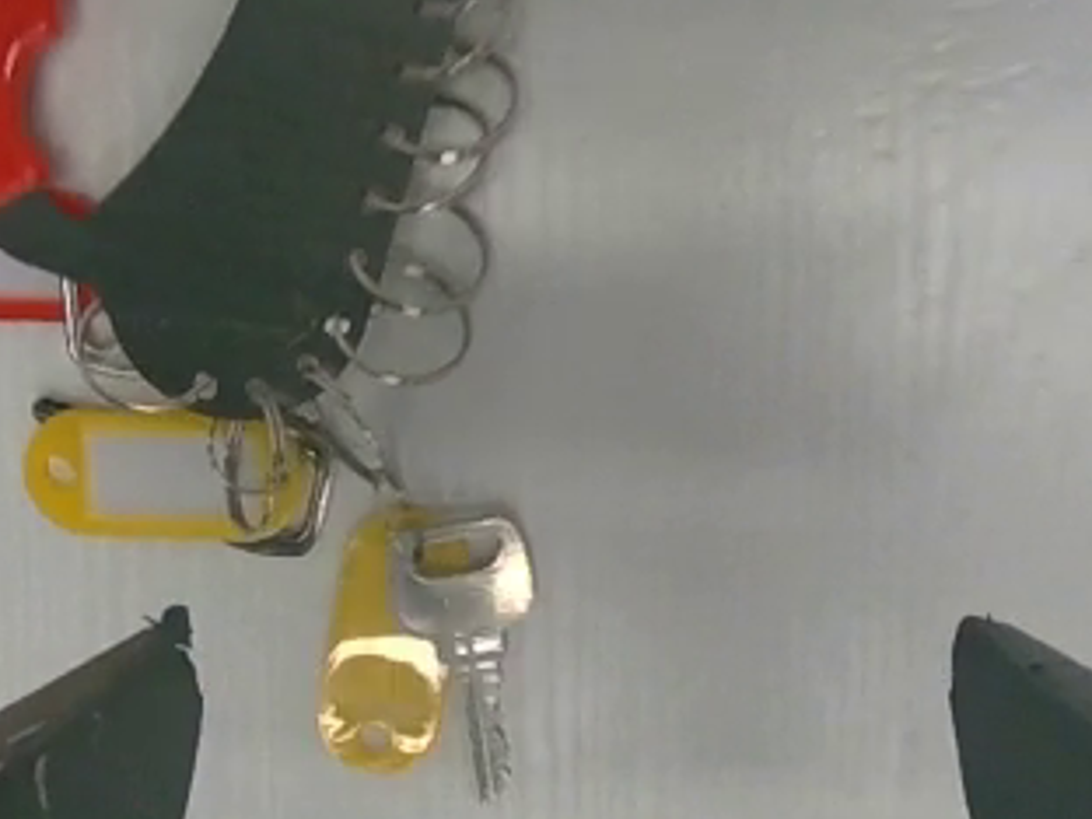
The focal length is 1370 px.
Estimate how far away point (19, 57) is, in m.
0.22
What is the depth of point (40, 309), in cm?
23.1
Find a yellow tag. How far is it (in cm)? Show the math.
Position in the image: (110, 474)
Opposite edges: (171, 536), (177, 414)
Apparent size = √((177 - 171)² + (536 - 414)²) = 122 px
Real size ≈ 2.1 cm
Distance = focal length · real size / apparent size = 1370 · 2.1 / 122 = 23.6 cm
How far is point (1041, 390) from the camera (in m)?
0.22
